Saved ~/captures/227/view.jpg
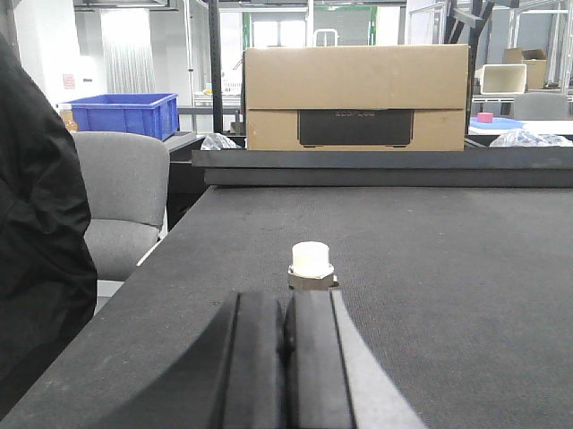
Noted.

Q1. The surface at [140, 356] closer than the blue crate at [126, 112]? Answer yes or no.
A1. yes

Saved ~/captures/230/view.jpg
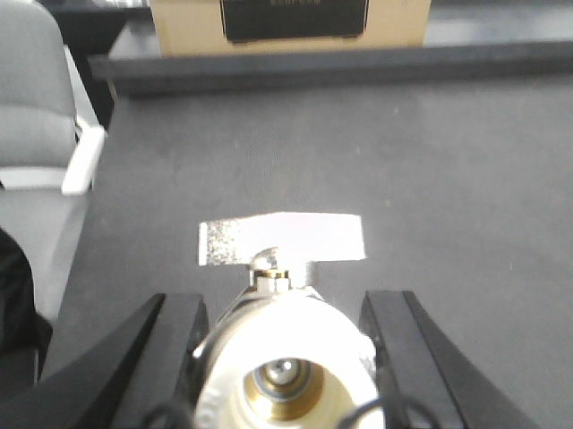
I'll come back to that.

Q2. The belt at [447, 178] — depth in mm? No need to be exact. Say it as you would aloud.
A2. six hundred sixty-five millimetres

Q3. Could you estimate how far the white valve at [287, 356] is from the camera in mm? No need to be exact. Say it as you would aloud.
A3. one hundred millimetres

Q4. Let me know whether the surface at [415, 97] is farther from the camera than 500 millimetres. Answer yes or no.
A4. yes

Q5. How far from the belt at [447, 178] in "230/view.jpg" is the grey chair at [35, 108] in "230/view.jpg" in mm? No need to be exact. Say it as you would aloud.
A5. nine hundred millimetres

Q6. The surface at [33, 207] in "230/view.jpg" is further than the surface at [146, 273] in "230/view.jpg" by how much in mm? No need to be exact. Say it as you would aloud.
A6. five hundred millimetres

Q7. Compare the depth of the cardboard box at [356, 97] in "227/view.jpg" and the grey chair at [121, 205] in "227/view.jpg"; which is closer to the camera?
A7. the cardboard box

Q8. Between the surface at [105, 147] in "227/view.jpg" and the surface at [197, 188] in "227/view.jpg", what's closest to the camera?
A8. the surface at [105, 147] in "227/view.jpg"

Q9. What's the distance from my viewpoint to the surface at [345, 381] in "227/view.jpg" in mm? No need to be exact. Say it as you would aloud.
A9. seventy-six millimetres

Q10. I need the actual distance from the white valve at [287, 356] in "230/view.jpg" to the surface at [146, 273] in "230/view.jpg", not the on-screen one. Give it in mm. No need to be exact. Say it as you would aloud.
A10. four hundred ninety-two millimetres

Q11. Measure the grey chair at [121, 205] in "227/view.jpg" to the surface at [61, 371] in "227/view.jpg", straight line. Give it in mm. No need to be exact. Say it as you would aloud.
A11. eight hundred forty-nine millimetres

